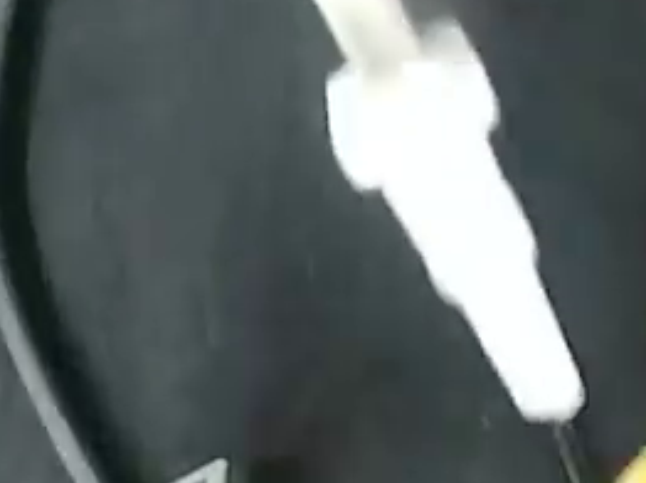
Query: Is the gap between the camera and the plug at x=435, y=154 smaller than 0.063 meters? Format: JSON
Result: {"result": false}
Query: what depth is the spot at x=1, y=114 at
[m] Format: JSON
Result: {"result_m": 0.109}
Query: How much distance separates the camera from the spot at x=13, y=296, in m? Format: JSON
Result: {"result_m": 0.113}
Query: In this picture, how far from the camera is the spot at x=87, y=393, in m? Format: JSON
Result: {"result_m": 0.117}
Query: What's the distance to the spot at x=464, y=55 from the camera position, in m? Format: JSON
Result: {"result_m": 0.109}
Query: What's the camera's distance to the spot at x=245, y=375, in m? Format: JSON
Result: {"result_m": 0.117}
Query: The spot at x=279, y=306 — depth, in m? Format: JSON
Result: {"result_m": 0.115}
